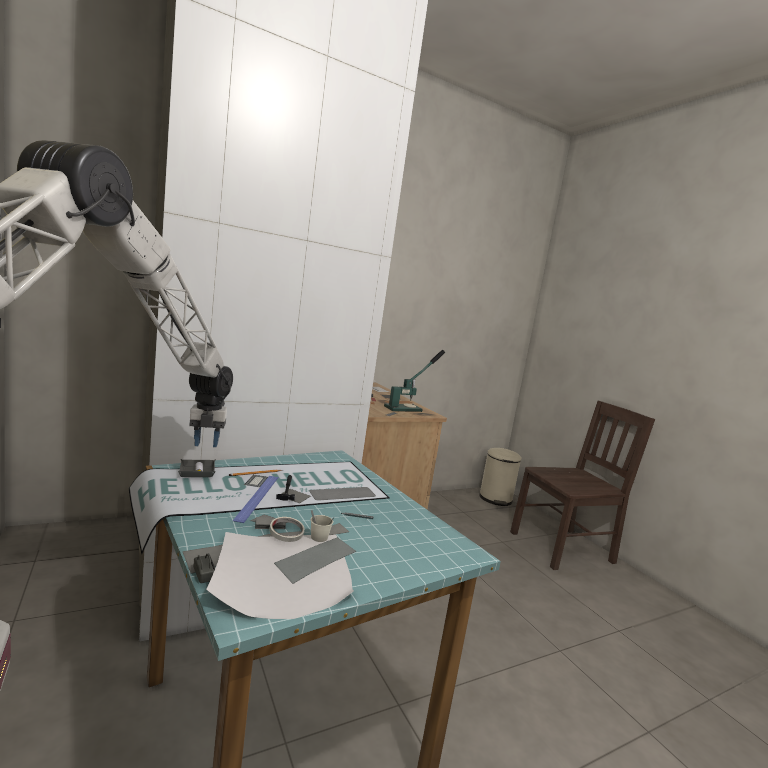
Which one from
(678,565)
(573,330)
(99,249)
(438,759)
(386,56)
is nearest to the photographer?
(99,249)

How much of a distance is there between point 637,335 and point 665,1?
163.1 centimetres

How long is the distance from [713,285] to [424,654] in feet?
7.720

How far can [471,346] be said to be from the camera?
334.5 cm

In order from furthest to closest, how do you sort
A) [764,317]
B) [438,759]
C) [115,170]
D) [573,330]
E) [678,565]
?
[573,330], [678,565], [764,317], [438,759], [115,170]

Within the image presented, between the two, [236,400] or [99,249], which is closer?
[99,249]

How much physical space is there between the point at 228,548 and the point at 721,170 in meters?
2.983

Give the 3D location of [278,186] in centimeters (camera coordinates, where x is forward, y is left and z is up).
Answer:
(156.2, 35.7, 66.9)

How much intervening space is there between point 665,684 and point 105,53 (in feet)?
11.762

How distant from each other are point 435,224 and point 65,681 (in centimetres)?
284.2

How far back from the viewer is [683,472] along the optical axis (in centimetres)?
256.0

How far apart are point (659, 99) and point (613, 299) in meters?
1.140

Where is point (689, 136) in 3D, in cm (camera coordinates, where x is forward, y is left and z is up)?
(260.9, -172.8, 140.0)

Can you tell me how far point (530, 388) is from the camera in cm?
357.0

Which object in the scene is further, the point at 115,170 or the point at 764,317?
the point at 764,317

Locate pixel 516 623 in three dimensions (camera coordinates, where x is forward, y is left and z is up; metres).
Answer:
(2.110, -0.606, -1.096)

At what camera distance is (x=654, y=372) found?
8.944 feet

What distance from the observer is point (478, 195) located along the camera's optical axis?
3085 mm

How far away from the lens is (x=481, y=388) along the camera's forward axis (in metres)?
3.478

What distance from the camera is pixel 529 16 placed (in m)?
2.091

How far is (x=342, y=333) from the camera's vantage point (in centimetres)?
179.0

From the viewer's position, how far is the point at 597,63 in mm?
2378

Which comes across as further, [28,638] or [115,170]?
[28,638]
